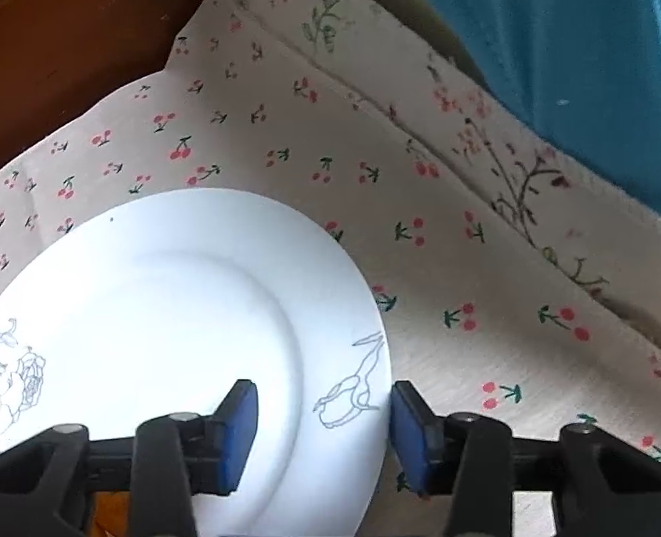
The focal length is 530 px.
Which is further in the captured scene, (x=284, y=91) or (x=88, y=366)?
(x=284, y=91)

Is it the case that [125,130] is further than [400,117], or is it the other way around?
[125,130]

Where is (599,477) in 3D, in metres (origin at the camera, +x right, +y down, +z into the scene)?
(0.041, 0.031, 0.069)

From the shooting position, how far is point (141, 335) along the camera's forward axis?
21.1 cm

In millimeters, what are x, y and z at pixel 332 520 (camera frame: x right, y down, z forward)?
(1, 68, 132)

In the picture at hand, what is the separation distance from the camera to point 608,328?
144 millimetres

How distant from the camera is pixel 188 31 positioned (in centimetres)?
31.2

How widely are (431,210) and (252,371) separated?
9.0 cm

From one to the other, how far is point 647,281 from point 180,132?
0.843 ft

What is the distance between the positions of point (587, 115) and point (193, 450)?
10.9 cm

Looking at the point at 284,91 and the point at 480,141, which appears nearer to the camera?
the point at 480,141

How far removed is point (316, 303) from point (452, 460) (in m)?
0.10

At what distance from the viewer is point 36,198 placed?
0.29 m

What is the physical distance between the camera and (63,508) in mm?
63

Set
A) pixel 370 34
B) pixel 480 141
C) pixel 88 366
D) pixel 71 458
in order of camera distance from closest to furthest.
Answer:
pixel 71 458, pixel 480 141, pixel 370 34, pixel 88 366

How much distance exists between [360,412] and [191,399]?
6.5 cm

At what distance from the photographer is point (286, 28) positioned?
0.783ft

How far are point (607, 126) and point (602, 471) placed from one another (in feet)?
0.23

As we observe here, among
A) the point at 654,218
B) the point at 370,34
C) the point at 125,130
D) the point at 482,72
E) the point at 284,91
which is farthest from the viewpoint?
the point at 125,130

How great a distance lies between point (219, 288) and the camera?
213 millimetres

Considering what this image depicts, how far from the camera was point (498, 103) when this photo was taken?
0.13 meters

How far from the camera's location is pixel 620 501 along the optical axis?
61 mm

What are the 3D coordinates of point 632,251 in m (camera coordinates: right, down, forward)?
(0.076, -0.004, 0.119)
